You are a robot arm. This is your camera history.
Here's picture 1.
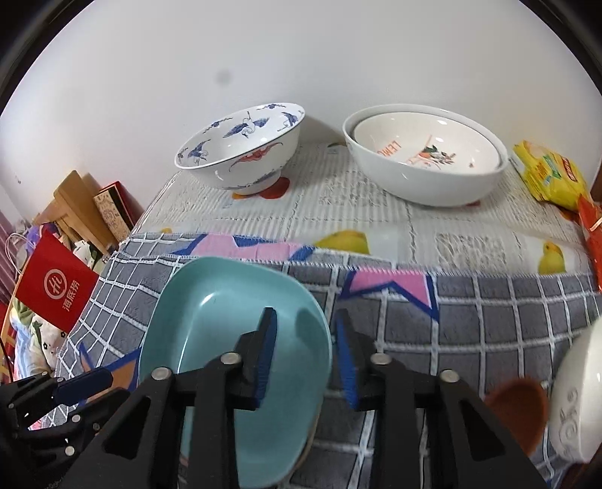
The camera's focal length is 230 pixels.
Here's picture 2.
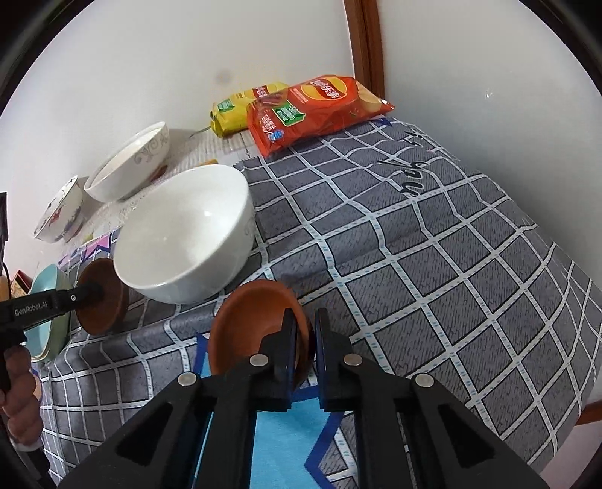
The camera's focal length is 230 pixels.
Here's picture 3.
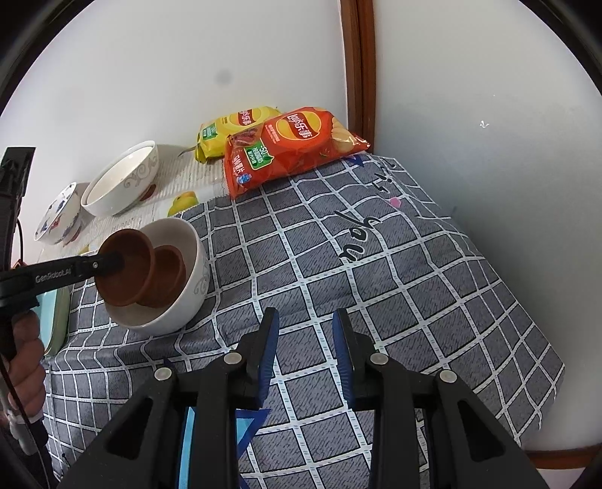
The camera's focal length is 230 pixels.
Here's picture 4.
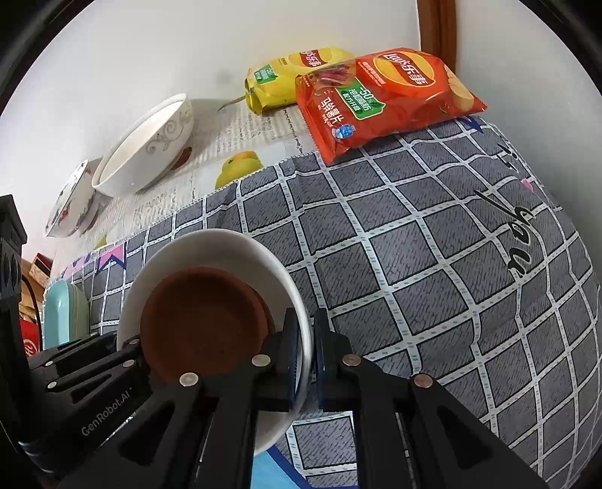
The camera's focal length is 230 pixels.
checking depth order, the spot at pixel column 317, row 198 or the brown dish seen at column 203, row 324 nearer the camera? brown dish seen at column 203, row 324
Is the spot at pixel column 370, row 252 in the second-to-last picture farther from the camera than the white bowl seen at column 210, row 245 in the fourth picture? Yes
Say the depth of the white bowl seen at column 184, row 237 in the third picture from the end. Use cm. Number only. 18.8
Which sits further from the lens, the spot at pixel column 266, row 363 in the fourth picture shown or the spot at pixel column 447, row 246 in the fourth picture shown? spot at pixel column 447, row 246 in the fourth picture shown
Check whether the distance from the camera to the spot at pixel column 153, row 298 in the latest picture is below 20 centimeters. Yes
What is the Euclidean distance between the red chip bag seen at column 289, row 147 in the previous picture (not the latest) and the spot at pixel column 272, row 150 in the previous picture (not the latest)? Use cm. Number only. 2.3
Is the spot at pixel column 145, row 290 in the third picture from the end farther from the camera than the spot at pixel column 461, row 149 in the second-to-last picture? No
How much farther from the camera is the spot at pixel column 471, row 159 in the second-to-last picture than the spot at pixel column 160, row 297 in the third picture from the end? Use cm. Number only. 13.0
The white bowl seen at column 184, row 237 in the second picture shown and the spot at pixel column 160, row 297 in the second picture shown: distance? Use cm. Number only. 7.7
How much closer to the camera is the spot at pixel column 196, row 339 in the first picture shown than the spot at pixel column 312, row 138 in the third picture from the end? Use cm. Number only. 12.6
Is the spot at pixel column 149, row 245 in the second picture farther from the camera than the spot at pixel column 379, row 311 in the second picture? Yes
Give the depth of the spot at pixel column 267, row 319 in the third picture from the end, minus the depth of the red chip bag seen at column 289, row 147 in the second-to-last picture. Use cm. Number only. -15.2
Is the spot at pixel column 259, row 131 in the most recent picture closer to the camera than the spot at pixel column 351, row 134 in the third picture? Yes
